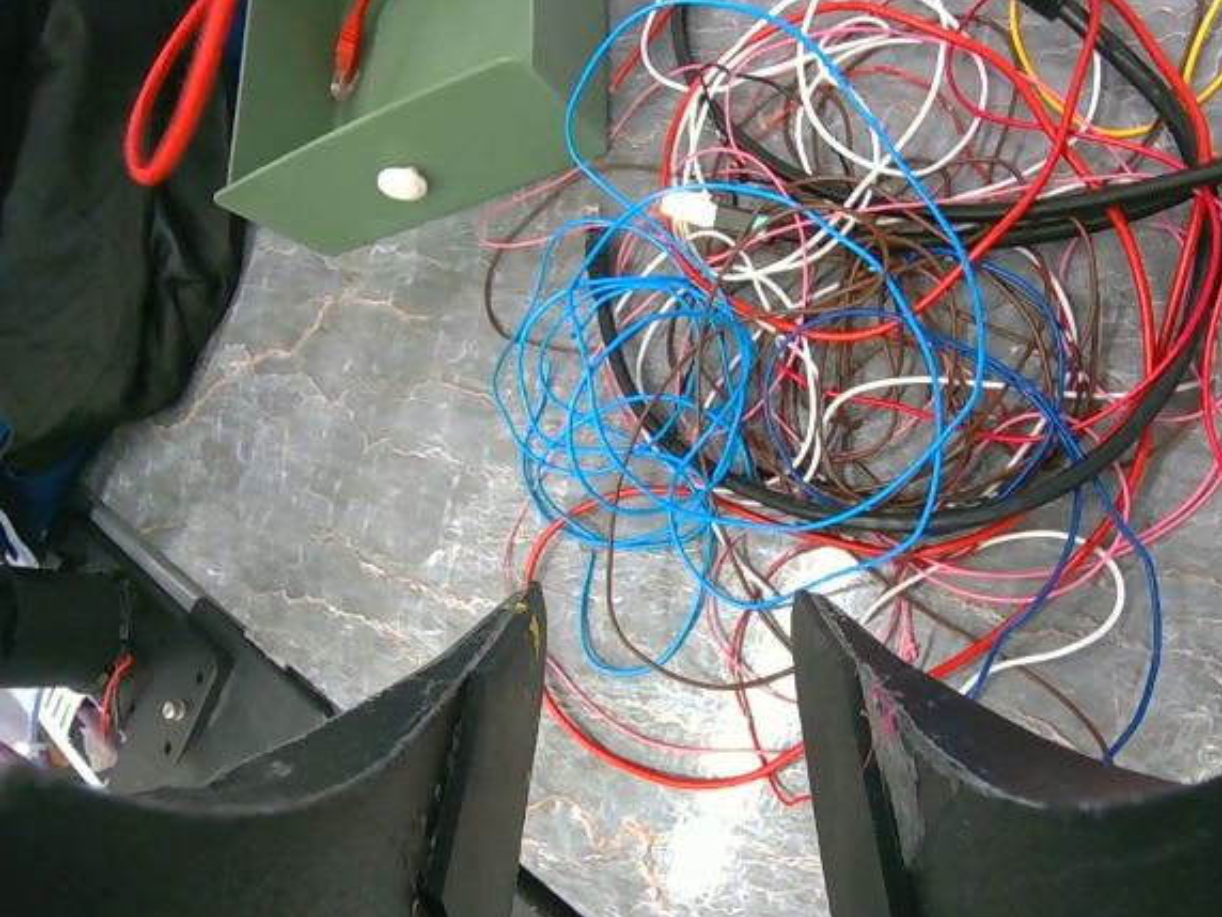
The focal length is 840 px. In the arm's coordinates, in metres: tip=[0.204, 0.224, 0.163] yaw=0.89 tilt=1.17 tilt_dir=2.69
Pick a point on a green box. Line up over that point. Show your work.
Green box: at (477, 33)
Spot straight below the gripper: (883, 655)
Gap right in the picture ≈ -0.183 m
Gap up in the picture ≈ 0.319 m
Picture right, in the arm's axes = (cos(yaw), sin(yaw)) = (cos(0.89), sin(0.89)) = (0.629, 0.777)
Picture up, in the arm's axes = (-sin(yaw), cos(yaw)) = (-0.777, 0.629)
Move = gap right · picture right + gap up · picture up = -0.183 · (0.629, 0.777) + 0.319 · (-0.777, 0.629) = (-0.363, 0.058) m
New position = tip + move = (0.204, 0.224) + (-0.363, 0.058) = (-0.159, 0.282) m
Distance to move = √((-0.363)² + 0.058²) = 0.368 m
Already lined up (within 0.02 m)? 0.368 ≥ 0.02, so no
